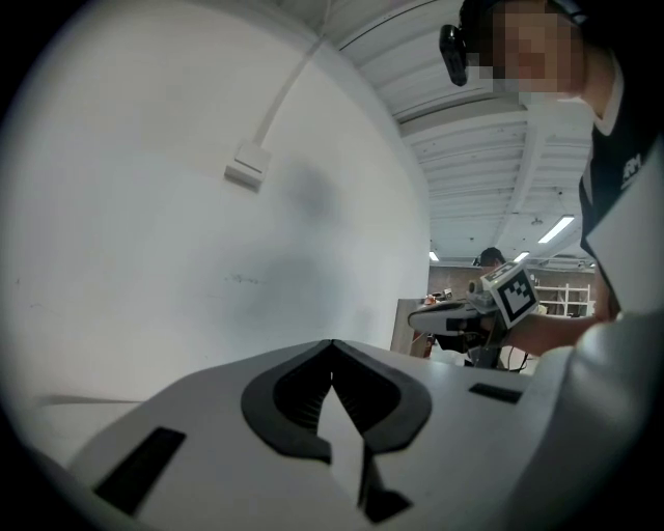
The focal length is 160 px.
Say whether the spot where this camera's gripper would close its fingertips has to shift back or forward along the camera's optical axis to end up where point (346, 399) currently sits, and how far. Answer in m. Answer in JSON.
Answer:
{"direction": "back", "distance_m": 0.027}

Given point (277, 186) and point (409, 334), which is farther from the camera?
point (409, 334)

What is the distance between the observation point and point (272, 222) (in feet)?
1.26

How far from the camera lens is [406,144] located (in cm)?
119.2

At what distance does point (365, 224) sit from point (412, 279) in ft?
2.67

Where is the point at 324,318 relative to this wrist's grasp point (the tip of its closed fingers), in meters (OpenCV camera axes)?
(-0.034, 0.135, 0.414)

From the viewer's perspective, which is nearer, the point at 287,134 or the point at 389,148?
the point at 287,134

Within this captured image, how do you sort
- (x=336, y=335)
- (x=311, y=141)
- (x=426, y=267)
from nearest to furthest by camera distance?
(x=311, y=141) < (x=336, y=335) < (x=426, y=267)

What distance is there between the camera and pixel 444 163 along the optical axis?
1.44 metres

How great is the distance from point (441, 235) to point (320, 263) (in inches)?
156.45

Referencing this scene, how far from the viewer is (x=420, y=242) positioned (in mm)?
1435

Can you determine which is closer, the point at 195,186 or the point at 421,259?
the point at 195,186

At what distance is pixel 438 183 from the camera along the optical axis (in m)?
1.79

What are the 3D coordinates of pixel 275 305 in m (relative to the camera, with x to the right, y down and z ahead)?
(-0.150, 0.109, 0.397)

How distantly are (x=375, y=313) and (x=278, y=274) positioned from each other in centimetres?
57.0

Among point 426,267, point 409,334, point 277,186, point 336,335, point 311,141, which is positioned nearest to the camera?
point 277,186

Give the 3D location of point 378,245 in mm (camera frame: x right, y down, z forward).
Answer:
(237, -99, 780)

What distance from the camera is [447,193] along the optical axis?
1924 millimetres

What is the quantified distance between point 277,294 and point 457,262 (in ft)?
19.61

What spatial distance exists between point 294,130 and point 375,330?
37.20 inches

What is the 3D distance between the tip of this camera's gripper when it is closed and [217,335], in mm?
337

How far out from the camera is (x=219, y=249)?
0.30 m

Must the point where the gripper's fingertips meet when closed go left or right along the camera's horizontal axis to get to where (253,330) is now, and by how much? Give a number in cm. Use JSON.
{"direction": "left", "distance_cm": 20.3}

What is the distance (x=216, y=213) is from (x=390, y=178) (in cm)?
99.3

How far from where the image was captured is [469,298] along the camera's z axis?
0.655 feet

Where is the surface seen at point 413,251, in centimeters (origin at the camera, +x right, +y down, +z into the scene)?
(69.4, -11.2, 124.3)

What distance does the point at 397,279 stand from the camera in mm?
984
